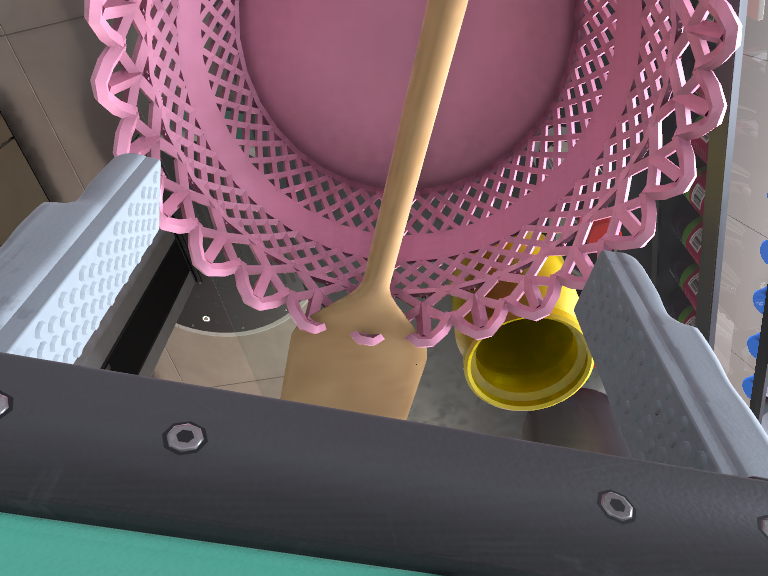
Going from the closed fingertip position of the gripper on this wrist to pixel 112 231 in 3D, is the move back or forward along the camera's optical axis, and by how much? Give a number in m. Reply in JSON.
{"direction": "back", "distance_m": 0.037}

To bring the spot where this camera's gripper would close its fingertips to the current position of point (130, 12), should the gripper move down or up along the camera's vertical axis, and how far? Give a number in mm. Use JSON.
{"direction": "up", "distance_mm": 77}

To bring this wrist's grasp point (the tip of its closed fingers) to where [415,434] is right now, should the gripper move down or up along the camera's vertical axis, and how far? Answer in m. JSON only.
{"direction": "down", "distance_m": 0.030}

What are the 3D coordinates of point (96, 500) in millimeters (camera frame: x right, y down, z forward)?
(-28, 21, 62)

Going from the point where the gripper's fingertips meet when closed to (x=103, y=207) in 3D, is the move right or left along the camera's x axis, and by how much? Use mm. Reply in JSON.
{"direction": "left", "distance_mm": 56}

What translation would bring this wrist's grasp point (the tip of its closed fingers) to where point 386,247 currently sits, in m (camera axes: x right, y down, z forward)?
(0.002, -0.002, 0.070)

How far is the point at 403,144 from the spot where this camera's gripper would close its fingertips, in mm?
59

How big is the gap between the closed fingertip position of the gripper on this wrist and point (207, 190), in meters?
0.117

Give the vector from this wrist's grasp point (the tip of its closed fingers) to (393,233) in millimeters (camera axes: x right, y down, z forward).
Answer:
(4, -7, 66)

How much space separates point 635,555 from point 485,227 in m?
0.229

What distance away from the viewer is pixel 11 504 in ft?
0.199

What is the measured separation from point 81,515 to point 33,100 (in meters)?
1.896

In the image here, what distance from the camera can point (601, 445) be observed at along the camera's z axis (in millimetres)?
351

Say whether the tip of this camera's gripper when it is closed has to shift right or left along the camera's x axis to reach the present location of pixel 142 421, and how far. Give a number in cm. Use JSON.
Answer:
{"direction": "left", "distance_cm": 2.6}

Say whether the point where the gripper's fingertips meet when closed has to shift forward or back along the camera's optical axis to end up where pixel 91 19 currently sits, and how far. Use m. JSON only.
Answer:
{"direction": "forward", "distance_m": 0.029}

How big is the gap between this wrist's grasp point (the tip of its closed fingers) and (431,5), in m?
0.076

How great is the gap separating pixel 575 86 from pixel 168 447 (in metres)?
0.258

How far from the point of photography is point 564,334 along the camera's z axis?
1.063 ft

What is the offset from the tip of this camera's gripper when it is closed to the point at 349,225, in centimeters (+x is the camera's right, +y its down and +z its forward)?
(-1.5, -1.7, 13.6)

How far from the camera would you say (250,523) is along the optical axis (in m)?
0.064
